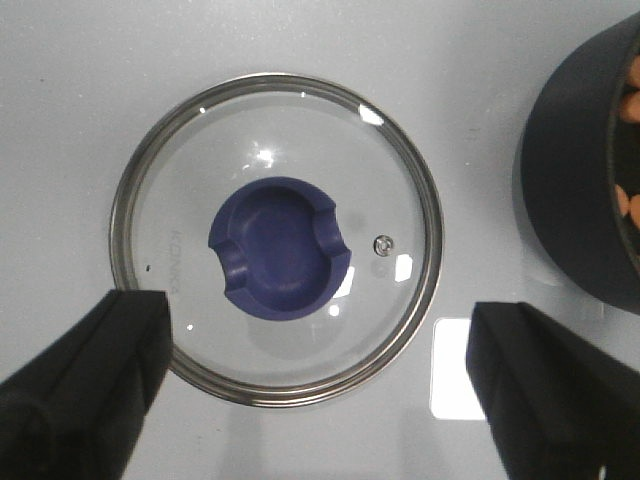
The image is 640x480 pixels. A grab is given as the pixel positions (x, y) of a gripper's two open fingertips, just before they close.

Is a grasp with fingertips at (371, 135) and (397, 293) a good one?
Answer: No

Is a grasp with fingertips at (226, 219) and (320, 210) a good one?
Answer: No

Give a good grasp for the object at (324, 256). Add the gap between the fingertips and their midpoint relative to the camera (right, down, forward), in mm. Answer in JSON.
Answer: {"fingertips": [[195, 224], [366, 261]], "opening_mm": 84, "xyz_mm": [-19, 12, 236]}

